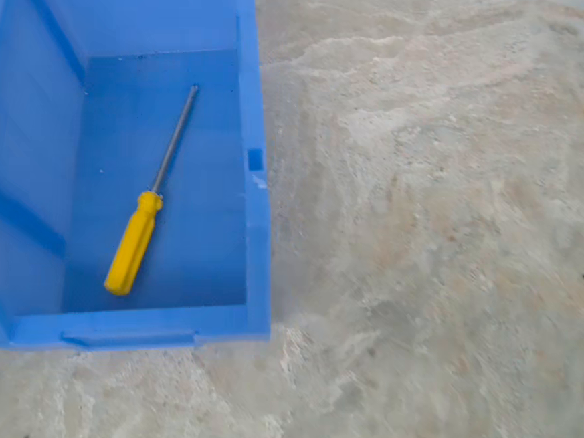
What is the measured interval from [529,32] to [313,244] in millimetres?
253

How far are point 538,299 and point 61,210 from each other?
12.96 inches

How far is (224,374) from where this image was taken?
0.288m

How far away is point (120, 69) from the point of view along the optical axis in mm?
363

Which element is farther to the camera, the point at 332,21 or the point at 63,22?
the point at 332,21

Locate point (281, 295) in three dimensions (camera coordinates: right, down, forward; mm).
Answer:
(-8, 48, 305)

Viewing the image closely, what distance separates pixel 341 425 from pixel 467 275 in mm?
126

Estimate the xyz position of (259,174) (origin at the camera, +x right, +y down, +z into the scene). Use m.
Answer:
(-0.016, -0.019, 0.208)

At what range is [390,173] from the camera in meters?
0.338

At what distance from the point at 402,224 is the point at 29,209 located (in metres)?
0.244

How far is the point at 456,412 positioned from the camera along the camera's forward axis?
283 mm

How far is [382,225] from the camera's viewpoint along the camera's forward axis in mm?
324

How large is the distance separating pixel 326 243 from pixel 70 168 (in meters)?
0.194

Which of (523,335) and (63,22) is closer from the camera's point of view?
(523,335)

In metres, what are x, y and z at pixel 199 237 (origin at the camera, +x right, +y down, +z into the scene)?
(-0.067, 0.012, 0.317)

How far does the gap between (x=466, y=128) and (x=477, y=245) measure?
8.8 cm

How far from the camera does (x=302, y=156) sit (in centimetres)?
34.1

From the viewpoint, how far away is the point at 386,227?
0.323 metres

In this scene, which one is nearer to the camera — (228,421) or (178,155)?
(228,421)

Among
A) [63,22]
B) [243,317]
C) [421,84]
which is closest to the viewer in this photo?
[243,317]

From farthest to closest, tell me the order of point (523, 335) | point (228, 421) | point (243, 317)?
point (523, 335) → point (228, 421) → point (243, 317)

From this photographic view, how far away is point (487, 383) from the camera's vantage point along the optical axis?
0.950ft

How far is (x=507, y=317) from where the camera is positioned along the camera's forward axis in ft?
0.996
